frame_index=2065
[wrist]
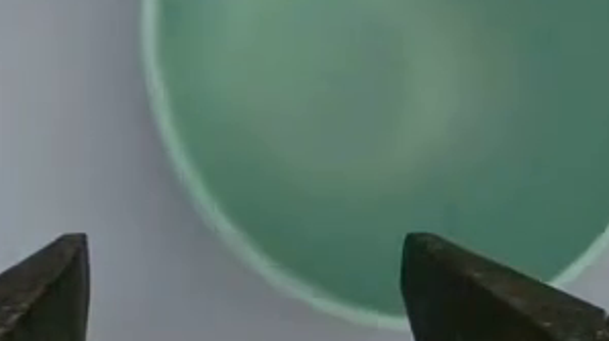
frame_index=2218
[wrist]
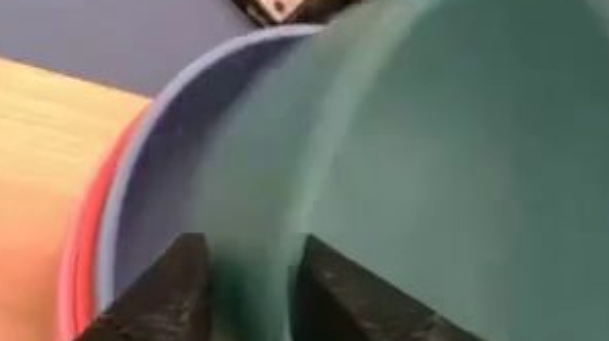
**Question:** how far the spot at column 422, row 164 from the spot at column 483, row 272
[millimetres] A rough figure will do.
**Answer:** 34 mm.

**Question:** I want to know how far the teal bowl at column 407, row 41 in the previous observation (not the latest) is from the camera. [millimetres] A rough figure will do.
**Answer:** 266 mm.

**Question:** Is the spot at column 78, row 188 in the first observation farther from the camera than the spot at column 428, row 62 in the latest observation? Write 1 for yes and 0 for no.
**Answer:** 1

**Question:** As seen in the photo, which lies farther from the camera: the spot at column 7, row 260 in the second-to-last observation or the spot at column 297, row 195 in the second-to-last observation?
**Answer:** The spot at column 297, row 195 in the second-to-last observation.

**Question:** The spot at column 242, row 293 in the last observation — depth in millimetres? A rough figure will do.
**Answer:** 98 mm.

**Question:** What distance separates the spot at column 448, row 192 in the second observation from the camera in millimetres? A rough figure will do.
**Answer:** 175 mm.

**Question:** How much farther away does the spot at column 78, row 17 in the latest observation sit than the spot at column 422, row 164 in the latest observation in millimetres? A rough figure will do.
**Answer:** 279 mm.

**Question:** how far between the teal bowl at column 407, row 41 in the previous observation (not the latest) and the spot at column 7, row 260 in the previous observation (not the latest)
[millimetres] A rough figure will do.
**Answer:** 170 mm.

